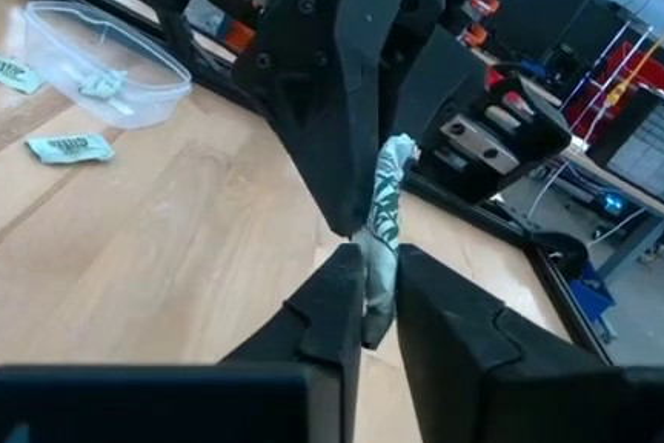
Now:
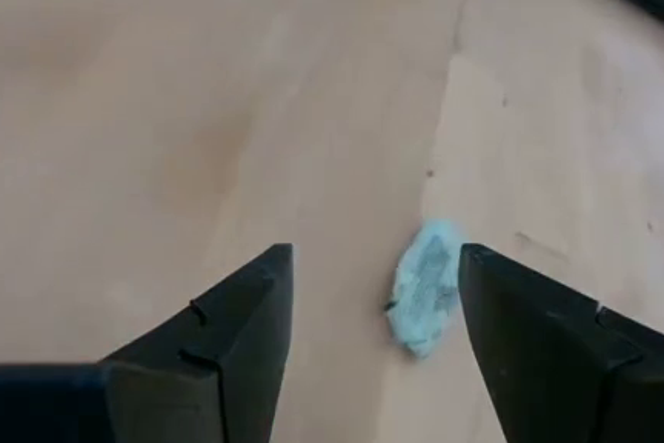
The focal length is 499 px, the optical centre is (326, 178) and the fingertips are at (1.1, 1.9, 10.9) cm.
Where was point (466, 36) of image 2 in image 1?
[323, 237]
